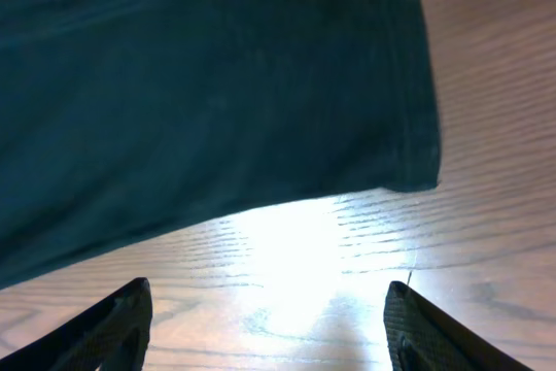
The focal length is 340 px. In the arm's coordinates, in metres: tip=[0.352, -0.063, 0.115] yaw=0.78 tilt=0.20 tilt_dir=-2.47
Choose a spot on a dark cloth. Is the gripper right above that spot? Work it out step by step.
Dark cloth: at (149, 116)
Where the gripper would land: (309, 162)
Offset right in the picture ≈ -0.107 m
Offset up in the picture ≈ 0.023 m
Picture right, in the arm's axes = (cos(yaw), sin(yaw)) = (cos(0.78), sin(0.78)) = (0.711, 0.703)
Picture up, in the arm's axes = (-sin(yaw), cos(yaw)) = (-0.703, 0.711)
Move = offset right * picture right + offset up * picture up = -0.107 * (0.711, 0.703) + 0.023 * (-0.703, 0.711) = (-0.092, -0.059) m
Target = tip + move = (0.352, -0.063) + (-0.092, -0.059) = (0.260, -0.122) m
Length of the move = sqrt((-0.092)^2 + (-0.059)^2) = 0.109 m
Lined up (within 0.02 m)? 0.109 >= 0.02, so no
